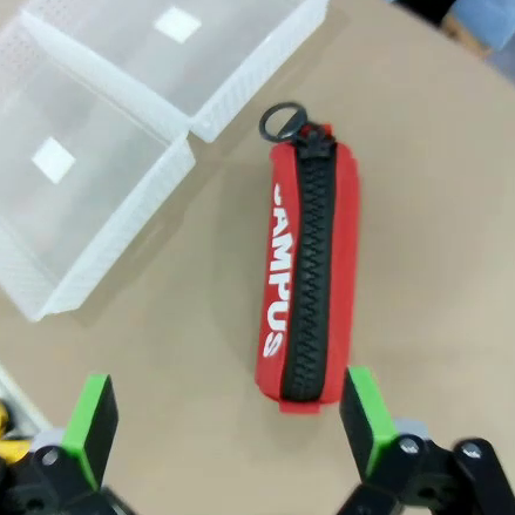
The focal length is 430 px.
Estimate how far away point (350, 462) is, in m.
0.34
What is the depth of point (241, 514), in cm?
35.6
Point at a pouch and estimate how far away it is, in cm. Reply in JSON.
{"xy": [310, 286], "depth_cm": 27.3}
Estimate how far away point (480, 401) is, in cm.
32.5
